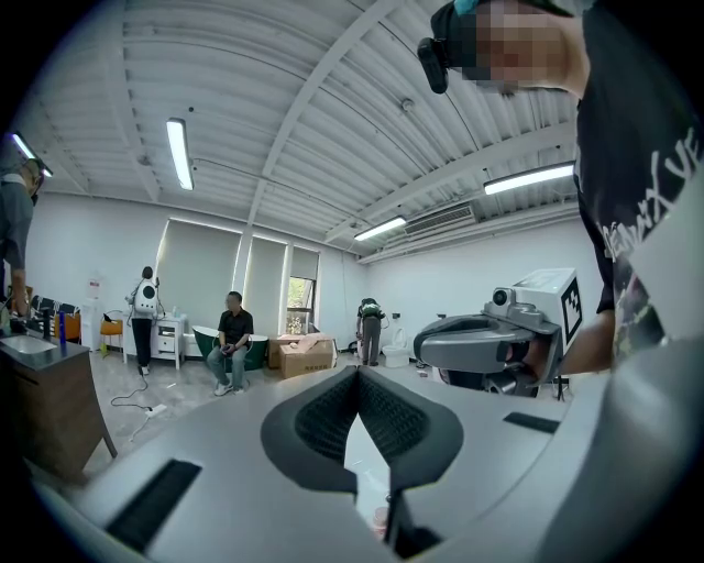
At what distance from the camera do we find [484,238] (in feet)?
8.996

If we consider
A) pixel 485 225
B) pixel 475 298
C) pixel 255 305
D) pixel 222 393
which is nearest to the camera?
pixel 222 393

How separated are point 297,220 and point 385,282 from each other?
112.46 inches

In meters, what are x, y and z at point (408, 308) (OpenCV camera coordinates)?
(1.415, 0.689, 4.031)

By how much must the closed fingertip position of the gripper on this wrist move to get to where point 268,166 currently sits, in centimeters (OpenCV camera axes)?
(-112.0, -158.6, 171.2)

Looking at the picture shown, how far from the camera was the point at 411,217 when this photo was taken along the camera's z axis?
3.023m

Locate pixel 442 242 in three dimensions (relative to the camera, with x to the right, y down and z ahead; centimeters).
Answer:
(206.0, -88.5, 347.0)

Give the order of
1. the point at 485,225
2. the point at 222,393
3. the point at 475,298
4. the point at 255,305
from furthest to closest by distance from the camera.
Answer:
the point at 255,305 > the point at 475,298 > the point at 485,225 > the point at 222,393

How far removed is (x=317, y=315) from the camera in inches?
167.31

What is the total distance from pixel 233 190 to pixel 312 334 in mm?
3096

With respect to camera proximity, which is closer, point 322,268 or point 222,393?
point 222,393

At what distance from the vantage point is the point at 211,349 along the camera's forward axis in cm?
206.6

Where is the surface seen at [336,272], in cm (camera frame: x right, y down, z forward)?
(-46.8, -25.8, 471.9)

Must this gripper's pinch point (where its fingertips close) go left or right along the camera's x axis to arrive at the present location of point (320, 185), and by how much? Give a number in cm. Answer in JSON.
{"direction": "left", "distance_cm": 52.2}

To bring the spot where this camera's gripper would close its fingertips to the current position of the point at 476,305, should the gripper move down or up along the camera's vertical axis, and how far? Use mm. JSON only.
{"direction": "down", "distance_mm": 425}

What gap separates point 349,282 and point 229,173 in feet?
12.775

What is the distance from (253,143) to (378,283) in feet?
14.148

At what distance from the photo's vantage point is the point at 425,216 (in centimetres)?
294.9

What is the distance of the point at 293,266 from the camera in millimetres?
4074

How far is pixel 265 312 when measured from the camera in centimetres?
355.8

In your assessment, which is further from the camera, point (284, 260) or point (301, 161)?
point (284, 260)

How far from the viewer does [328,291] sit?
177.84 inches

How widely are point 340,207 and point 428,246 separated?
7.451 feet

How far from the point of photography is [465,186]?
2114 mm

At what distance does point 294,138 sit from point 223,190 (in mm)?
1829

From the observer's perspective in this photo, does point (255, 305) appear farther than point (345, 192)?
Yes

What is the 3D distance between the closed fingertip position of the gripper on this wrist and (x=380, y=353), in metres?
4.613
